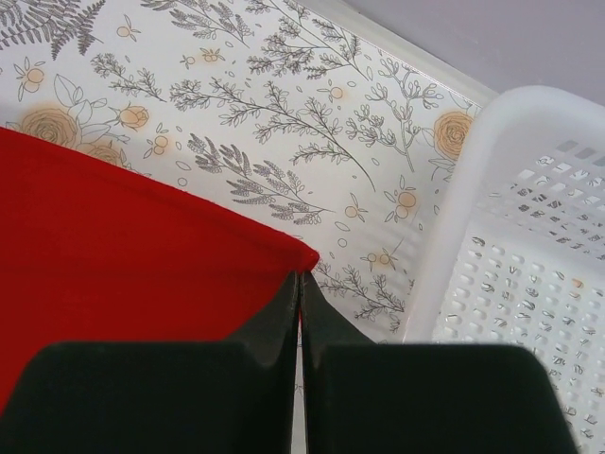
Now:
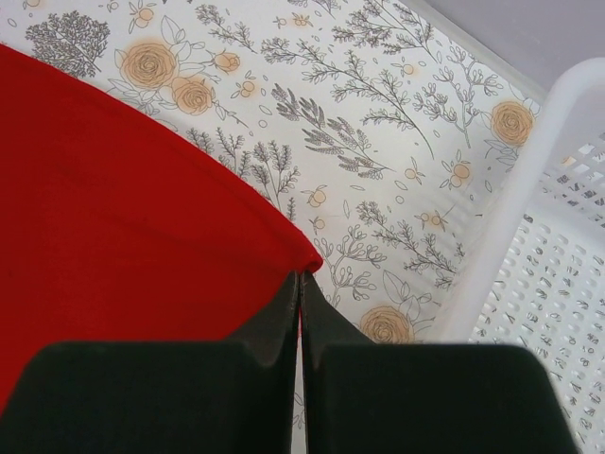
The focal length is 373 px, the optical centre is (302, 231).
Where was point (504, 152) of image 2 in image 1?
[451, 171]
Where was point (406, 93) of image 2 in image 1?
[338, 120]
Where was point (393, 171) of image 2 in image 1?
[332, 212]
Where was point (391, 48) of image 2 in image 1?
[316, 72]
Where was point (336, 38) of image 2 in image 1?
[252, 70]
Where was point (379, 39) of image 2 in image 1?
[301, 63]
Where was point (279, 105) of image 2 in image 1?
[198, 158]
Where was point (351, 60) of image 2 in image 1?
[272, 92]
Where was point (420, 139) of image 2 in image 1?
[357, 171]
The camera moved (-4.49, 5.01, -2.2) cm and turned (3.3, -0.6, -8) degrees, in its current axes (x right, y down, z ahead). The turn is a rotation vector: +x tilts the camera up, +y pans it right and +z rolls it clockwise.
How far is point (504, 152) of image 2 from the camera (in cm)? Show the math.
Match in image 1: (451, 171)
Lens distortion: small
Corrected for the turn = (451, 171) rotated by (-3.3, 0.6, 8) degrees = (460, 214)
Parallax in y = 214 - 152 = 62 px
Pixels from centre = 214 - 231 = -17 px
Depth = (focal length * move down - pixels from centre * move ahead) / parallax = (373 * 5.01 - (-17) * (-2.2)) / 62 = (1868.73 - 37.4) / 62 = 1831.33 / 62 = 29.5 cm
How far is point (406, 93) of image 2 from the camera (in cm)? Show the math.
Match in image 1: (338, 120)
Lens distortion: small
Corrected for the turn = (338, 120) rotated by (-3.3, 0.6, 8) degrees = (355, 149)
Parallax in y = 149 - 93 = 56 px
Pixels from centre = 149 - 231 = -82 px
Depth = (focal length * move down - pixels from centre * move ahead) / parallax = (373 * 5.01 - (-82) * (-2.2)) / 56 = (1868.73 - 180.4) / 56 = 1688.33 / 56 = 30.1 cm
